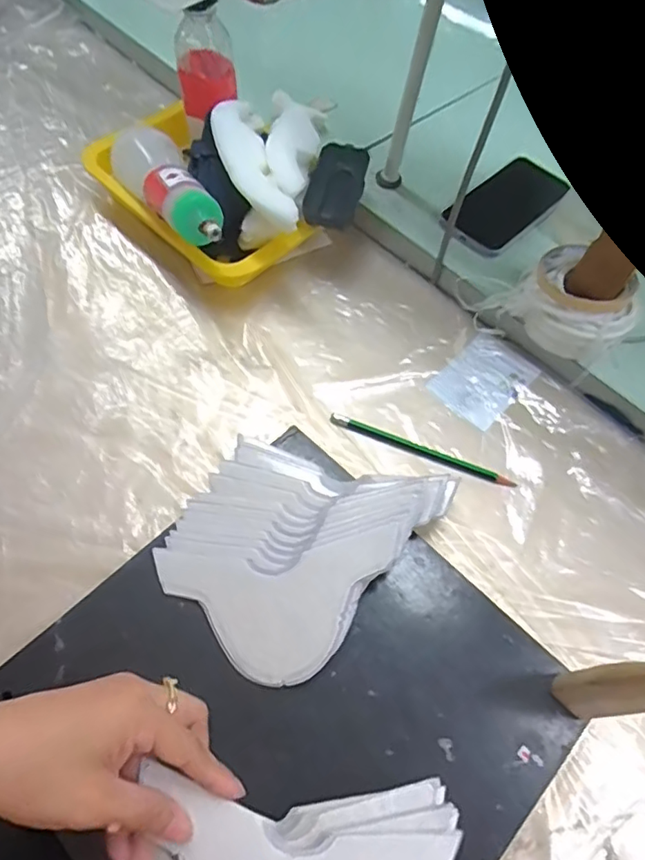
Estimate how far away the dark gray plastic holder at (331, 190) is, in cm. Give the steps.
Opposite edges: (348, 144), (324, 227)
Physical size across the line of sight ~ 8.9 cm
Apparent size = sqrt((348 - 324)**2 + (227 - 144)**2) = 86 px
Focal length ~ 550 px
Depth = focal length * physical size / apparent size = 550 * 8.9 / 86 = 56.9 cm
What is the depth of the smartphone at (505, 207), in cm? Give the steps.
Opposite edges: (463, 243), (553, 174)
Physical size across the line of sight ~ 12.4 cm
Apparent size = sqrt((553 - 463)**2 + (243 - 174)**2) = 113 px
Depth = focal length * physical size / apparent size = 550 * 12.4 / 113 = 60.4 cm
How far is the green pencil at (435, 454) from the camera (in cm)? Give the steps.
Opposite edges: (330, 417), (516, 486)
Physical size across the line of sight ~ 17.6 cm
Apparent size = sqrt((516 - 330)**2 + (486 - 417)**2) = 198 px
Depth = focal length * physical size / apparent size = 550 * 17.6 / 198 = 48.9 cm
